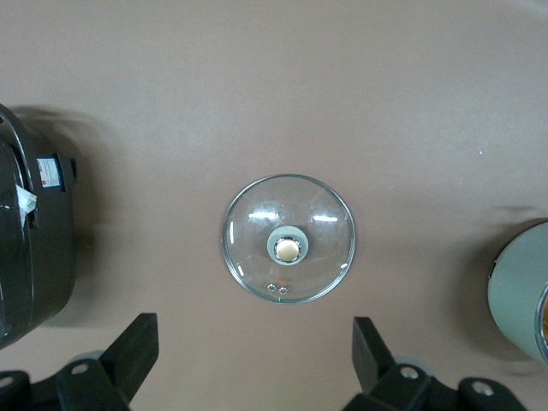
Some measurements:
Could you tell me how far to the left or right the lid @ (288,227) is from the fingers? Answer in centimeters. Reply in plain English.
Just about 2.9 cm right.
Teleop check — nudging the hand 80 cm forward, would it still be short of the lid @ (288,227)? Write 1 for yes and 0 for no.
0
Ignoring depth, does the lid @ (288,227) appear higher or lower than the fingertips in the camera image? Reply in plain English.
The lid @ (288,227) is higher in the camera image.
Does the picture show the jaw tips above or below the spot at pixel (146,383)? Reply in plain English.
The jaw tips appear above the spot at pixel (146,383) in the picture.
